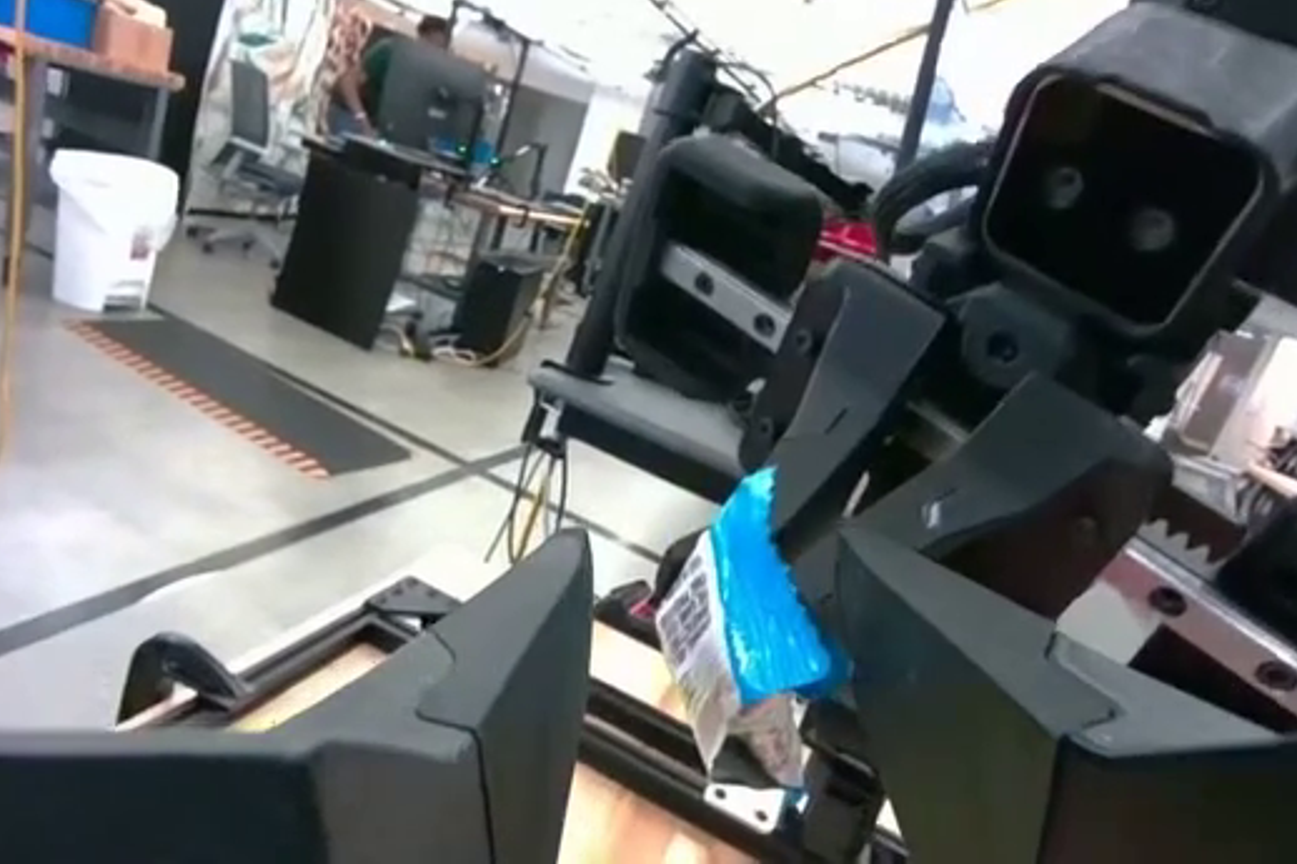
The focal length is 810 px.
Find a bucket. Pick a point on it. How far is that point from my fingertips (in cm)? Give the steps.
Where the fingertips would meet: at (718, 562), depth: about 11.0 cm
Bucket: at (116, 189), depth: about 332.1 cm
Forward = object depth - fingertip depth = 332.1 - 11.0 = 321.1 cm
Right of the fingertips: about -218.7 cm
Down from the fingertips: about -97.6 cm
Total distance = sqrt(forward^2 + right^2 + down^2) = sqrt(321.1^2 + (-218.7)^2 + (-97.6)^2) = 400.6 cm
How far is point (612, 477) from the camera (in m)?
3.54
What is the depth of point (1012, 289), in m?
0.17
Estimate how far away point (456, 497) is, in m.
2.90
